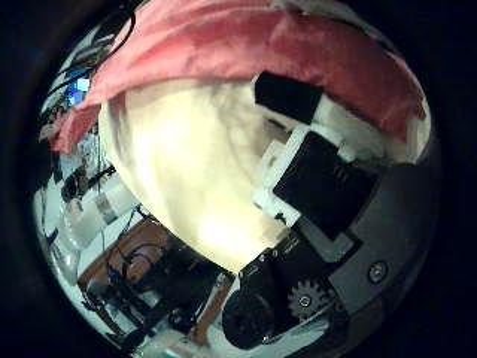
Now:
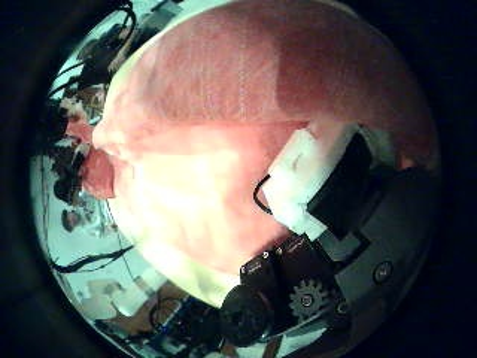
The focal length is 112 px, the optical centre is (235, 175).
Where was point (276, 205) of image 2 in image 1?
moved
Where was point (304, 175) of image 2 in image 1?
moved
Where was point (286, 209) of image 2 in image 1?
moved
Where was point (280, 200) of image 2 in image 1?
moved
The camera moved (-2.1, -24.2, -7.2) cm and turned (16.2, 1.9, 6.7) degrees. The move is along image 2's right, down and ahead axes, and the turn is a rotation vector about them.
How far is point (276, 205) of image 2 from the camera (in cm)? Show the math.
In image 1: it moved, so can't triangulate
Depth by eye: about 6.2 cm
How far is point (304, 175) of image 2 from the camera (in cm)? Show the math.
In image 1: it moved, so can't triangulate
Depth by eye: about 5.3 cm
